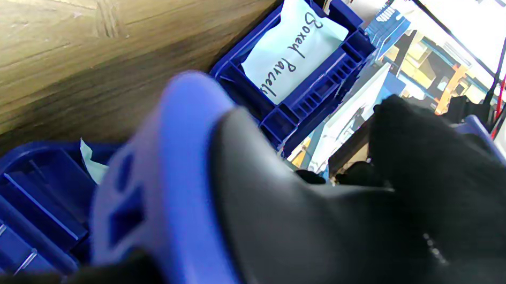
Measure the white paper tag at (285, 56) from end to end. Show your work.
True size ≈ 12.8 cm
Edges: (262, 90), (316, 15)
Size in the image = √((316 − 262)² + (90 − 15)²) = 92 px
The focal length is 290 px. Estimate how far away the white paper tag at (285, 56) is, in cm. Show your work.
Distance = focal length × true size ÷ size in the image = 290 × 12.8 ÷ 92 = 40.3 cm
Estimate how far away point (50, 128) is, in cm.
26.2
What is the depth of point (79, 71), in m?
0.241
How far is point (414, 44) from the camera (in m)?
1.085
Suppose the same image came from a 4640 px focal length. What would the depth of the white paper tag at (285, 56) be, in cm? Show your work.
Distance = focal length × true size ÷ size in the image = 4640 × 12.8 ÷ 92 = 645.6 cm
